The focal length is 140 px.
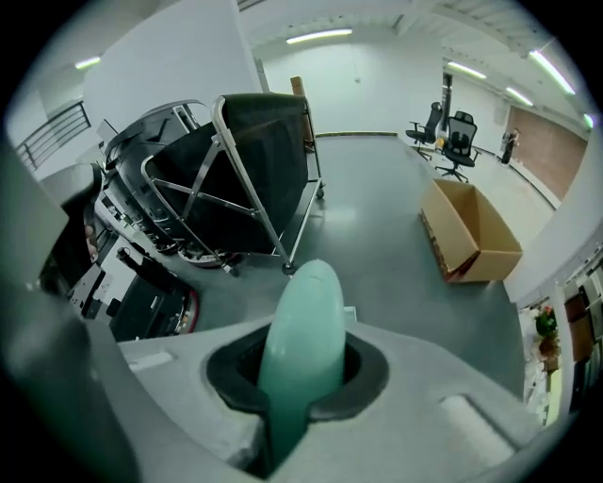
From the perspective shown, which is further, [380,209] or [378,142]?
[378,142]

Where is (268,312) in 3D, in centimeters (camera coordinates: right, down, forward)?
(-17.8, 37.4, 70.3)

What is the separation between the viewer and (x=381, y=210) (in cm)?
101.6

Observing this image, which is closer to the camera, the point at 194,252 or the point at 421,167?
the point at 194,252

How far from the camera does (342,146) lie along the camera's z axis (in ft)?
7.380

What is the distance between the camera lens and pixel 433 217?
0.684 m

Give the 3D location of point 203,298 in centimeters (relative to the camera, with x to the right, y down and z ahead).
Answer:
(-65.6, 37.3, 80.3)

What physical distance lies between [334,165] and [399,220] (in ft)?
3.868

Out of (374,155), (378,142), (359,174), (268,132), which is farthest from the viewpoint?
(378,142)

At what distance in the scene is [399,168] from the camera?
4.805 ft

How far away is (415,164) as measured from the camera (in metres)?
1.516

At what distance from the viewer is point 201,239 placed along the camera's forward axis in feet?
2.221

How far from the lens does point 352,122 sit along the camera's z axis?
8.609 ft

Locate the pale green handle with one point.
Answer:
(300, 350)

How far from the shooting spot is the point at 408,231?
0.843 meters

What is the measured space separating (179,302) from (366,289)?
106.3cm

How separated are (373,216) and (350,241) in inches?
12.34

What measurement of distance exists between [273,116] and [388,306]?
0.946 meters
